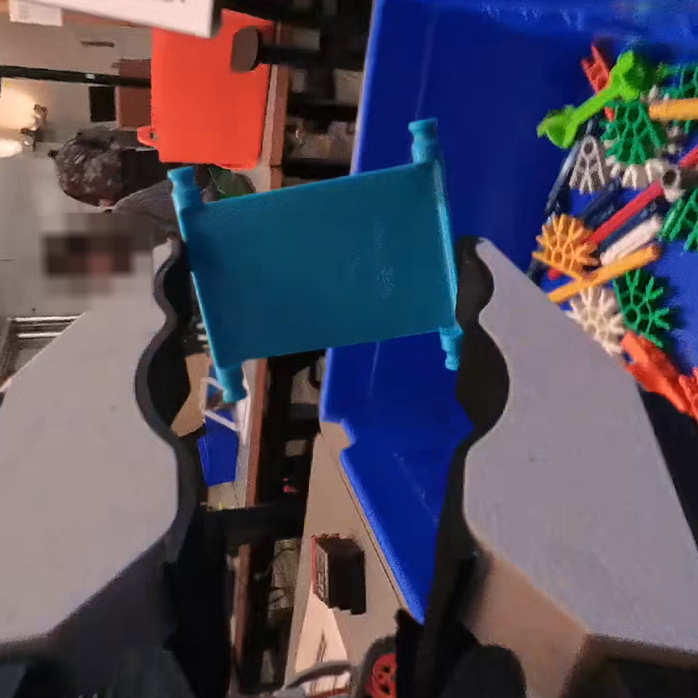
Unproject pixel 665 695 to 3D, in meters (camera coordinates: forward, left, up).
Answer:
(0.060, -0.028, -0.030)

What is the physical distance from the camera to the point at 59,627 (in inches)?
2.47

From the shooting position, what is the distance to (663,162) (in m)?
0.25

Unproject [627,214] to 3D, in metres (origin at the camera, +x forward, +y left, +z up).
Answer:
(0.264, -0.111, 0.056)

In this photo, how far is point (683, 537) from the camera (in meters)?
0.07

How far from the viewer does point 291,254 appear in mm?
144

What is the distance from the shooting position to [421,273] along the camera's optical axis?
0.14 m

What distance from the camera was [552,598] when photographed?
67mm

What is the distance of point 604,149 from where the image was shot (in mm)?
279

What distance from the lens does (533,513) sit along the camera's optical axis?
7.6cm

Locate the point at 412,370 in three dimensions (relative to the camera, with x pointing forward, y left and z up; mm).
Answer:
(348, -33, -9)

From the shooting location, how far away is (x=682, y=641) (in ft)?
0.21
